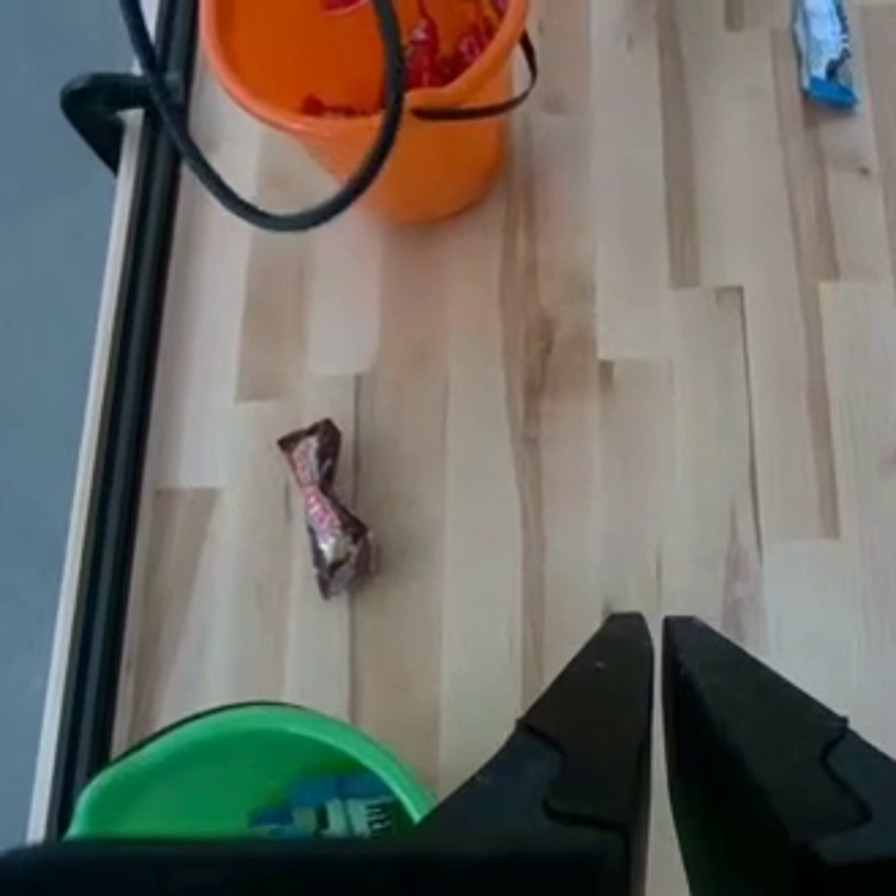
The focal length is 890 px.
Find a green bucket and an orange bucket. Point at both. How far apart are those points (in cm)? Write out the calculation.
Green bucket: pixel (221, 766), depth: about 37.8 cm
Orange bucket: pixel (292, 50), depth: about 49.5 cm
Difference in the image plane: about 36.9 cm
Depth difference = 49.5 - 37.8 = 11.7 cm
Straight-line distance = sqrt(difference in the image plane^2 + depth difference^2) = sqrt(36.9^2 + 11.7^2) = 38.7 cm
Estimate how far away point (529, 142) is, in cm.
55.9
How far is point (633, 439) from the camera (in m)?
0.503
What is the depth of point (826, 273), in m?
0.520
